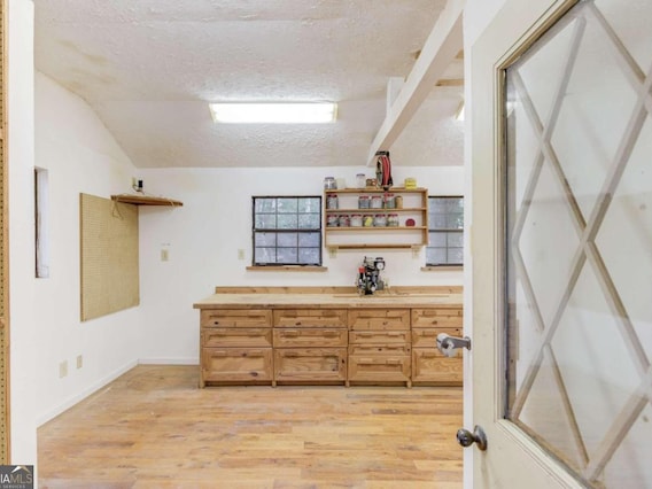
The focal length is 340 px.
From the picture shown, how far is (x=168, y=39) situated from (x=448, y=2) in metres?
1.70

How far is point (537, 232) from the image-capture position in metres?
0.74

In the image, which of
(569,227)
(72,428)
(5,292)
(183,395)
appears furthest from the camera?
(183,395)

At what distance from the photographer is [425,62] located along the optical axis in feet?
5.90

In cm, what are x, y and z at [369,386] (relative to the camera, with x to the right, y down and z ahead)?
(41, 134, 323)

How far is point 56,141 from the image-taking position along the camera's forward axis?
2.74 m

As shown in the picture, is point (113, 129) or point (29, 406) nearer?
point (29, 406)

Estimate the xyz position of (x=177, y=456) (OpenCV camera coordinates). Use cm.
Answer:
(-94, 134, 219)

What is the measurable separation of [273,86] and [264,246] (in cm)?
178

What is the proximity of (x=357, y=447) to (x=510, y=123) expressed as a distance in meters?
2.21

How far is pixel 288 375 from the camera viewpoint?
3187 mm

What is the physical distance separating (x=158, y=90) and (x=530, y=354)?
123 inches

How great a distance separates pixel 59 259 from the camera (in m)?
2.76

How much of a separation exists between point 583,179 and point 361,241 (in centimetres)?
323

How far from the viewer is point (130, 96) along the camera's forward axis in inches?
116

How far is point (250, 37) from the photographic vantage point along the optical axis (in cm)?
216

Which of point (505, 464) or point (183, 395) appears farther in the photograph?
point (183, 395)

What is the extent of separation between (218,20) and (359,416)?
2.87 metres

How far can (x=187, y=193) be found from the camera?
12.8ft

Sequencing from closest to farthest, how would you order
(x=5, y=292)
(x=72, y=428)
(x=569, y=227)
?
(x=569, y=227) → (x=5, y=292) → (x=72, y=428)

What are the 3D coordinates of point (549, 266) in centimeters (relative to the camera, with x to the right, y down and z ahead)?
(47, 5, 72)

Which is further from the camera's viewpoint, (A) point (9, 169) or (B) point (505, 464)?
(A) point (9, 169)

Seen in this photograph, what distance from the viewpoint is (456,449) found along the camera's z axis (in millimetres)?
2255
